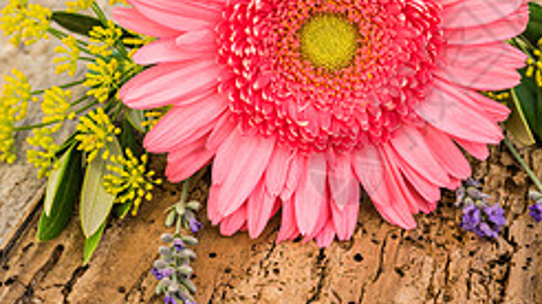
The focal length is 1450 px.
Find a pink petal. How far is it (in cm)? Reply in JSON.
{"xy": [170, 84], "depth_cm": 35.0}
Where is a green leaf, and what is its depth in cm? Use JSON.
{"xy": [60, 197], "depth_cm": 36.5}
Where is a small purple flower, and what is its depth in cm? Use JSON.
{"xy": [179, 261], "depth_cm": 36.2}
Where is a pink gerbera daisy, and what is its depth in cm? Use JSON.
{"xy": [327, 38], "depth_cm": 36.5}
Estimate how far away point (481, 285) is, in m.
0.36
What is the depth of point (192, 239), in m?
0.36
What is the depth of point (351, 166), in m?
0.37
